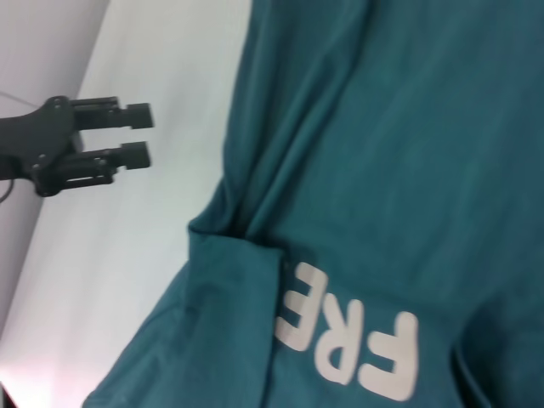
From the lens, point x=255, y=24 is about 43.2 centimetres away.
Of the pair point x=316, y=167 and point x=376, y=391, the one farther out is point x=316, y=167.
In terms of distance to the camera, between point x=364, y=185 and point x=410, y=325 the larger belongs to point x=364, y=185.
The depth of point x=221, y=342 is 35.5 centimetres.
The camera sees point x=212, y=261 at a depth of 35.6 centimetres.
A string stretched from point x=376, y=391 to point x=212, y=261 would measure 14.1 centimetres.
